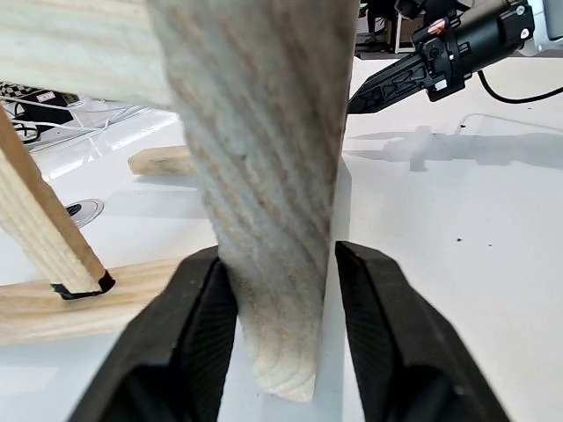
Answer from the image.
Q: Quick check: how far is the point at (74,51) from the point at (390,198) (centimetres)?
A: approximately 21.8 cm
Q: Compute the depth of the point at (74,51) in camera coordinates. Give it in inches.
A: approximately 2.4 in
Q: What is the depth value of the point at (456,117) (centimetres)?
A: approximately 33.9 cm
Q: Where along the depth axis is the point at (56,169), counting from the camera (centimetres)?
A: approximately 39.3 cm
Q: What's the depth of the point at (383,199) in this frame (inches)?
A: approximately 9.0 in
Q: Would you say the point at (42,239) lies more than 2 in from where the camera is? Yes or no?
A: yes
